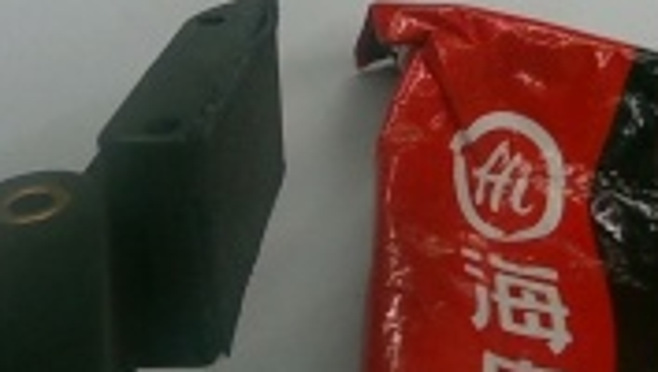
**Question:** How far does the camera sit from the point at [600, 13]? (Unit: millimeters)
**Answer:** 192

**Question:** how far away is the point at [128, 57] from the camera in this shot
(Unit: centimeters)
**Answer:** 16.7

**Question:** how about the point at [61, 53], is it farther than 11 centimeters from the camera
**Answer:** yep

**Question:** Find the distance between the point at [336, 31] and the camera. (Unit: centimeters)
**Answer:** 17.7

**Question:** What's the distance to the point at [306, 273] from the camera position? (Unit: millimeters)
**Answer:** 157

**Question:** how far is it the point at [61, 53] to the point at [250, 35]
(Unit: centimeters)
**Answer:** 8.0

